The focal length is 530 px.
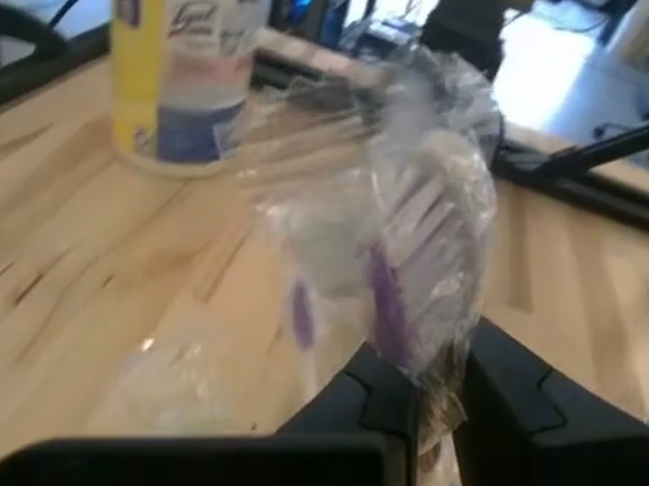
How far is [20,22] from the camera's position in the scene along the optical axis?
525 mm

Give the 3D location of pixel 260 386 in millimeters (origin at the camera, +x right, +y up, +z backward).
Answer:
(-38, -88, -334)

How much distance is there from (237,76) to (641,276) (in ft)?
1.458

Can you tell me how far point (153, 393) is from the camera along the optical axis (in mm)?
316

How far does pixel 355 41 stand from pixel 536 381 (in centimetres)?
263.9

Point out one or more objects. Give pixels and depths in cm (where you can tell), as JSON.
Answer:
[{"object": "blue label", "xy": [193, 135], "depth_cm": 43.8}, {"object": "purple handle", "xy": [390, 286]}, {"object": "clear wrapper", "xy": [429, 375]}]

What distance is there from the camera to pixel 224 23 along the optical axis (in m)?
0.385

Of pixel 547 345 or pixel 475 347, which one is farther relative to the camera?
pixel 547 345

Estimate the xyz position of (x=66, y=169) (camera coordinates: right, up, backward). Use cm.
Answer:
(-20.2, 5.8, -44.3)

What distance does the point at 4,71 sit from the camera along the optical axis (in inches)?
19.59

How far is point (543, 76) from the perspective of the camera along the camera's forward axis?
3.399m

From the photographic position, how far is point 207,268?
1.303 ft

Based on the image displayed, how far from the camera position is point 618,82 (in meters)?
3.740

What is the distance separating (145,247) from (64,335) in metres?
0.088

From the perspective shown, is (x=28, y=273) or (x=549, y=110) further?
(x=549, y=110)

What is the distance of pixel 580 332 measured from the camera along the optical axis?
0.438 metres

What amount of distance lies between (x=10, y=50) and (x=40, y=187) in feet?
0.689

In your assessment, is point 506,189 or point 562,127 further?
point 562,127
